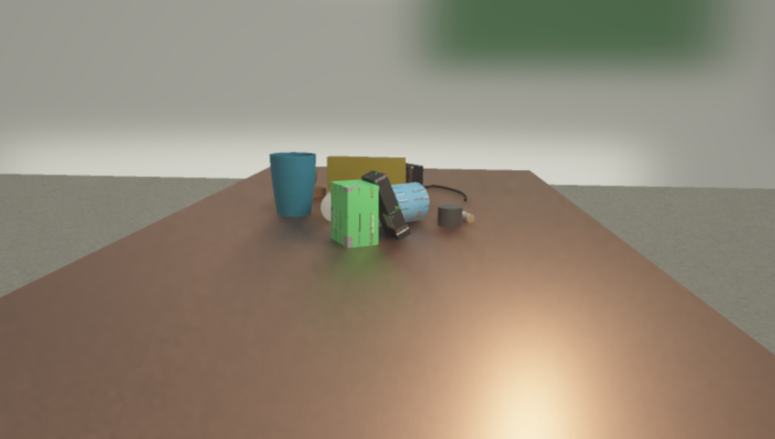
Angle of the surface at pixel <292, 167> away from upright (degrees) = 4
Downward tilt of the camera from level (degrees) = 12
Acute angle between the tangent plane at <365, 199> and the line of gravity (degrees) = 0
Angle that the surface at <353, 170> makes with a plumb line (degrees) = 0
